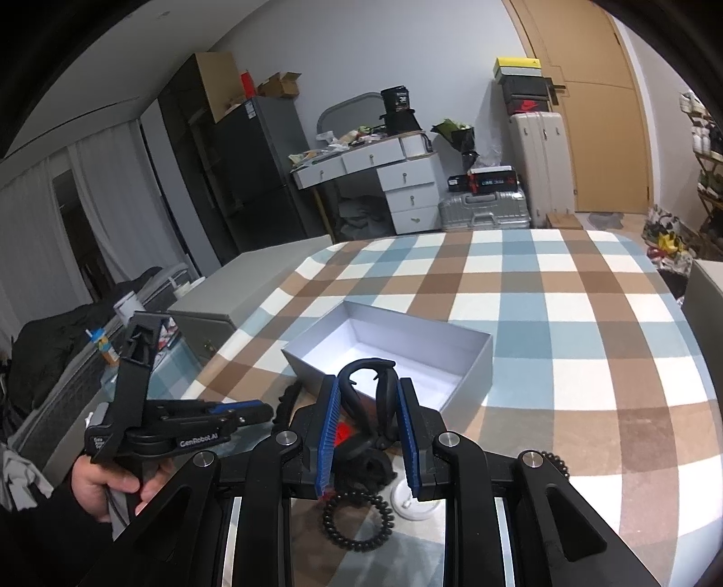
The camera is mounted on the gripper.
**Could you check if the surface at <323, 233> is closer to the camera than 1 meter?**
No.

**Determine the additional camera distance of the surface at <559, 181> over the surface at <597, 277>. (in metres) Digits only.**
0.83

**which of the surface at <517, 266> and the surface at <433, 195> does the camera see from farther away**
surface at <433, 195>

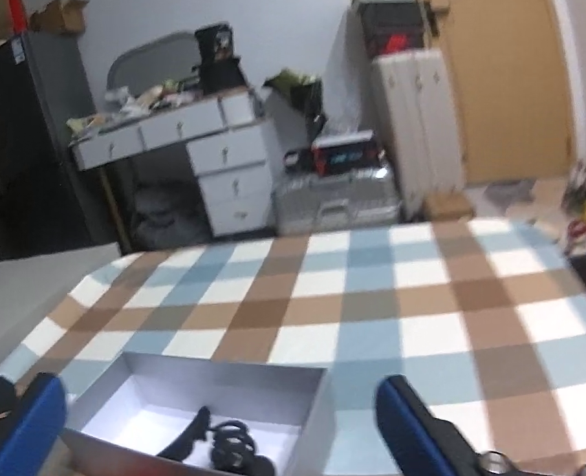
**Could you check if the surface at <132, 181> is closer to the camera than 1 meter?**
No.

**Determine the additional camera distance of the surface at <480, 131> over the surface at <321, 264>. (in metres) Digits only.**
1.42

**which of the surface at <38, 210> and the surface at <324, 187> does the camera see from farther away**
surface at <38, 210>

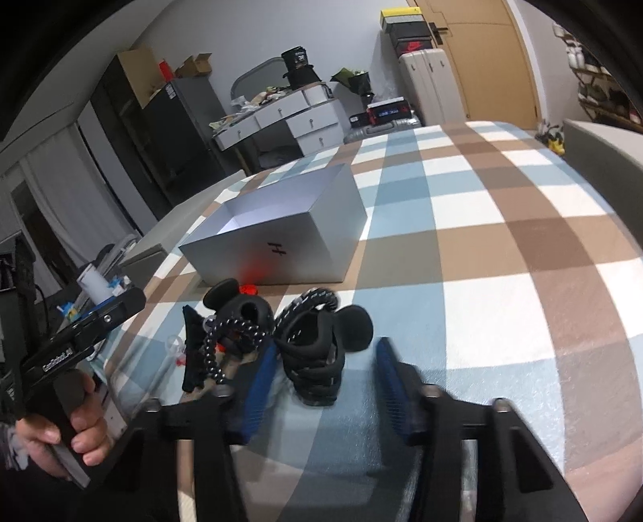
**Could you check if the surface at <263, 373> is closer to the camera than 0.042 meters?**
No.

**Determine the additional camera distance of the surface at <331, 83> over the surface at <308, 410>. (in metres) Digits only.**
1.37

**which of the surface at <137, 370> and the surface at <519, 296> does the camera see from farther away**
surface at <137, 370>

